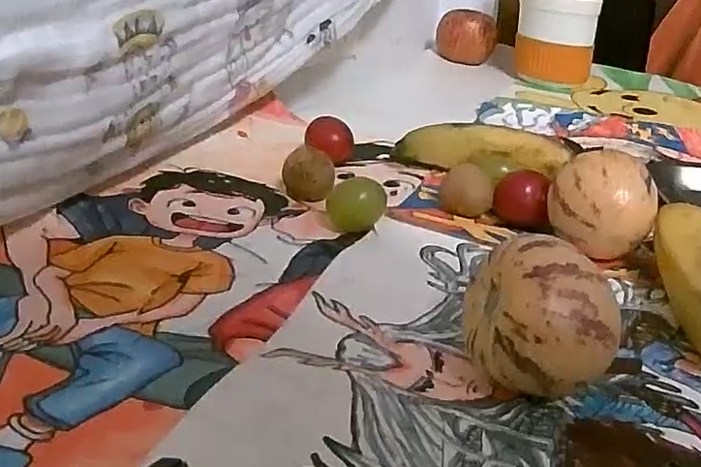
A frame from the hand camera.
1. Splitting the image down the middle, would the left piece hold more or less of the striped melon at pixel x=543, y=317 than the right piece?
less
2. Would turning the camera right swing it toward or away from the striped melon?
toward
